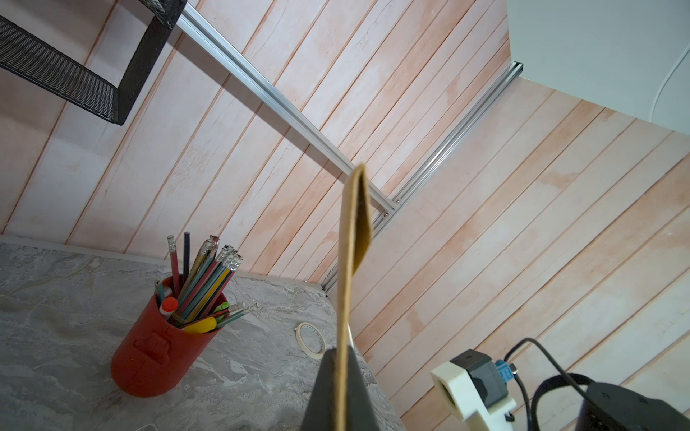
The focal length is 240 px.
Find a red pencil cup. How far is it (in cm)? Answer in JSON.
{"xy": [159, 351], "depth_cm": 28.0}
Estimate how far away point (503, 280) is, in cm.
65.6
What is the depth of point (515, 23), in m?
0.636
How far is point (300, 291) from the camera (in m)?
0.744
